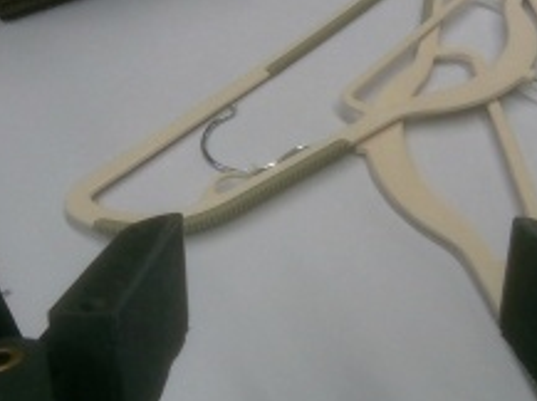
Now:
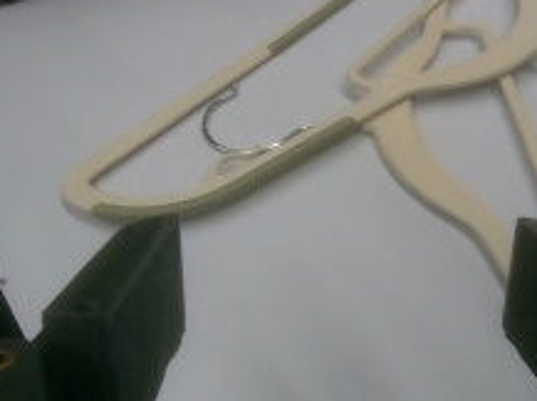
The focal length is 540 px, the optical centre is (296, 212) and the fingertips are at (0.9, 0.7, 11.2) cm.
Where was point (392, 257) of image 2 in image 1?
[382, 275]
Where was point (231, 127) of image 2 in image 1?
[229, 146]
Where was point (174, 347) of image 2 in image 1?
[177, 348]
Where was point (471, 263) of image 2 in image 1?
[457, 282]
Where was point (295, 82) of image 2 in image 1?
[292, 104]
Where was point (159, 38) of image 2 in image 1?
[160, 58]
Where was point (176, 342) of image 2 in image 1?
[180, 343]
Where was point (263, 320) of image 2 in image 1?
[260, 332]
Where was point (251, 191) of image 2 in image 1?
[248, 209]
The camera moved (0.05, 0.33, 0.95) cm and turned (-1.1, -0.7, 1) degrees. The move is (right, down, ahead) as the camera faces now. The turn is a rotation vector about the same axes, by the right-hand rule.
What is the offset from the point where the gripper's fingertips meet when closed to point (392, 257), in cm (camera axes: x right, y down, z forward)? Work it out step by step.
Match in image 1: (382, 275)
Lens distortion: small
With the camera's turn undone = (382, 275) rotated by (1.1, 0.7, -1) degrees = (390, 263)
Shift in y = 263 - 257 = 6 px, too small to triangulate
Depth by eye: about 21.1 cm
Right of the camera = (x - centre x) * depth / focal length = (392 - 296) * 21.1 / 540 = 3.8 cm
Down from the camera = (y - centre y) * depth / focal length = (257 - 212) * 21.1 / 540 = 1.8 cm
From the fingertips = (right, down, depth) - fingertips = (3.8, 1.8, 21.1) - (0.9, 0.7, 11.2) = (2.9, 1.1, 9.9) cm
Between the fingers? no
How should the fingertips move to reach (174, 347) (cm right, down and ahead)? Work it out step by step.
Match in image 1: (177, 348)
Lens distortion: small
With the camera's turn undone = (177, 348) rotated by (1.1, 0.7, -1) degrees = (187, 339)
Shift in x = 187 - 174 = 13 px
Pixels from centre = 187 - 296 = -109 px
Depth = (focal length * move right - pixels from centre * move ahead) / shift = (540 * 0.05 - (-109) * 0.95) / 13 = (27 - (-103.55)) / 13 = 130.55 / 13 = 10.0 cm
Right of the camera = (x - centre x) * depth / focal length = (174 - 296) * 10.0 / 540 = -2.3 cm
Down from the camera = (y - centre y) * depth / focal length = (347 - 212) * 10.0 / 540 = 2.5 cm
From the fingertips = (right, down, depth) - fingertips = (-2.3, 2.5, 10.0) - (0.9, 0.7, 11.2) = (-3.2, 1.8, -1.2) cm
Between the fingers? maybe
